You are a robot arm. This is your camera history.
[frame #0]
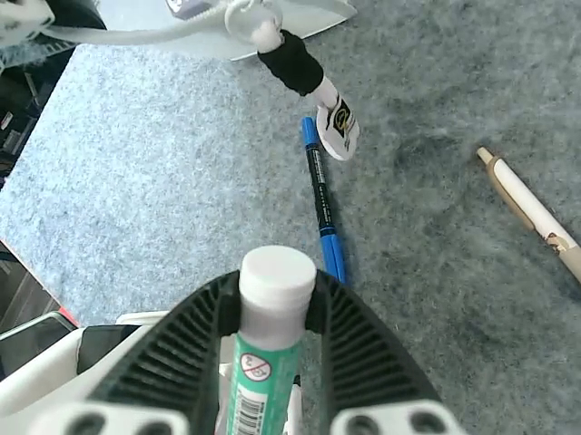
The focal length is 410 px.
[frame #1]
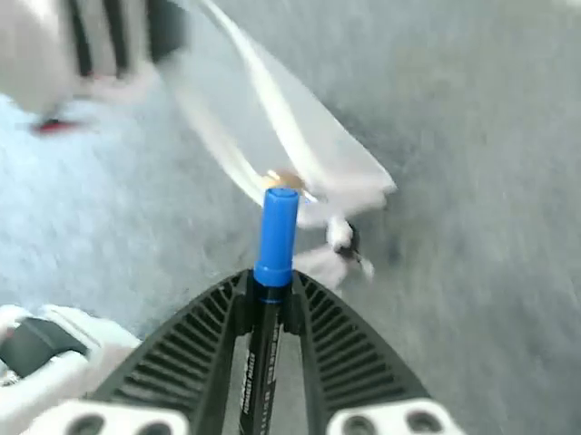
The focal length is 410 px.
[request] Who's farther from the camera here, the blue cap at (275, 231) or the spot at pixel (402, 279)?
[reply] That's the spot at pixel (402, 279).
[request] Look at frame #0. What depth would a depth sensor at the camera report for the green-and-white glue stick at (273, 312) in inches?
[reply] 5 inches or so.
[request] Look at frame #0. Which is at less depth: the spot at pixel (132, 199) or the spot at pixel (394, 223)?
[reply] Looks like the spot at pixel (394, 223).
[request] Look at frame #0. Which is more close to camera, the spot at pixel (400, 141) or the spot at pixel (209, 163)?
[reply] It looks like the spot at pixel (400, 141) is nearer.
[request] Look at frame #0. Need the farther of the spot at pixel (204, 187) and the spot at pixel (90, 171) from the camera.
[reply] Farther: the spot at pixel (90, 171)
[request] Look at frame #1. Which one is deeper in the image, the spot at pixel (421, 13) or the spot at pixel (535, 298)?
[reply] the spot at pixel (421, 13)
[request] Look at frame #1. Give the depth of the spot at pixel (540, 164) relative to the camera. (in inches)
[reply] It's 14 inches away.
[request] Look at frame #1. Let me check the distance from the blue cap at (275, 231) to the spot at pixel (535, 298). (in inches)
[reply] Close to 11 inches.
